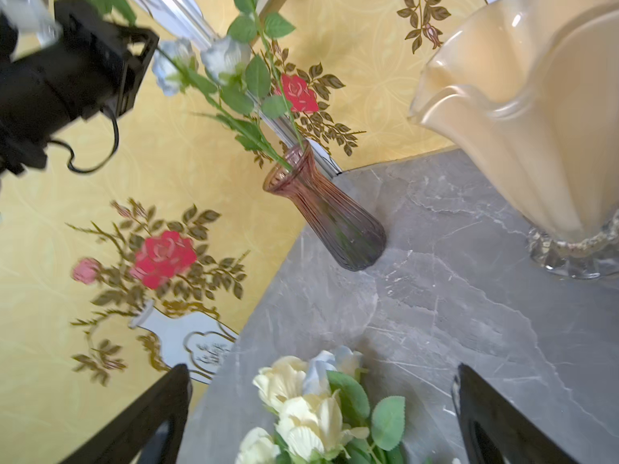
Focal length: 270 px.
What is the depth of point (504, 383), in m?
0.26
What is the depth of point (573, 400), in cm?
22.1
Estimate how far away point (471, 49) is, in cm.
22.9
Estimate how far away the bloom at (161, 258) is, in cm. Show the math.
Real size ≈ 9.4 cm
Opposite edges: (148, 238), (172, 276)
Apparent size = √((172 - 148)² + (276 - 238)²) = 45 px
Depth = focal length · real size / apparent size = 270 · 9.4 / 45 = 56.4 cm
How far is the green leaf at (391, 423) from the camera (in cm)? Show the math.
Real size ≈ 3.3 cm
Opposite edges: (371, 423), (404, 423)
Apparent size = 404 - 371 = 33 px
Depth = focal length · real size / apparent size = 270 · 3.3 / 33 = 27.0 cm
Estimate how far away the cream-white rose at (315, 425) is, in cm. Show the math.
Real size ≈ 5.9 cm
Opposite edges: (287, 444), (340, 410)
Apparent size = √((340 - 287)² + (444 - 410)²) = 63 px
Depth = focal length · real size / apparent size = 270 · 5.9 / 63 = 25.3 cm
